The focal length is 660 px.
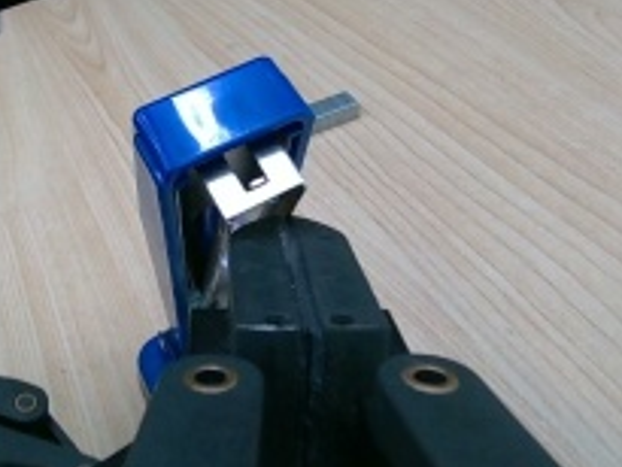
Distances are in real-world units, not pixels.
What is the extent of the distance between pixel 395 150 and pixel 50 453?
195mm

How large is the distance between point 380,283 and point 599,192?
91mm

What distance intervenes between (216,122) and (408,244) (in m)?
0.14

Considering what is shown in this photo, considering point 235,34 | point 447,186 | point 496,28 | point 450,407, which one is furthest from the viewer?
point 235,34

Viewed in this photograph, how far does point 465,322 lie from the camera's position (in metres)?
0.22

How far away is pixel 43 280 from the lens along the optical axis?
0.805 feet

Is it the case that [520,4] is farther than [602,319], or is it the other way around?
[520,4]

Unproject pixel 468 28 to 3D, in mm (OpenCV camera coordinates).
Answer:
(81, -107, 356)

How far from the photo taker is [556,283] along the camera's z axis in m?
0.23

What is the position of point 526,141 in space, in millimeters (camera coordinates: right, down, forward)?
(87, -38, 283)

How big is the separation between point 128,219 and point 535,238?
15.6 cm

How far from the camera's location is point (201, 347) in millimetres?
87

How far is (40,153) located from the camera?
1.015 feet

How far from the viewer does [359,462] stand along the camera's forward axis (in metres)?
0.08

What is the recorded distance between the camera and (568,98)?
30.2cm

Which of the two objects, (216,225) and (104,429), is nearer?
(216,225)

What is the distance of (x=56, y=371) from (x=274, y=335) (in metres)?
0.16

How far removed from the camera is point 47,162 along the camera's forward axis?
0.30 meters

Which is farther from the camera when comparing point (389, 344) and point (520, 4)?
point (520, 4)

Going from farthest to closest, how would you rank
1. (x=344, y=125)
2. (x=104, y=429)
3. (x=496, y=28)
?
(x=496, y=28), (x=344, y=125), (x=104, y=429)

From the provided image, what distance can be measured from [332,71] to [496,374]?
0.19m

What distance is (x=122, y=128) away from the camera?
1.042 ft

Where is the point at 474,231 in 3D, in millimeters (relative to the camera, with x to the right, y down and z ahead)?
(58, -1, 247)
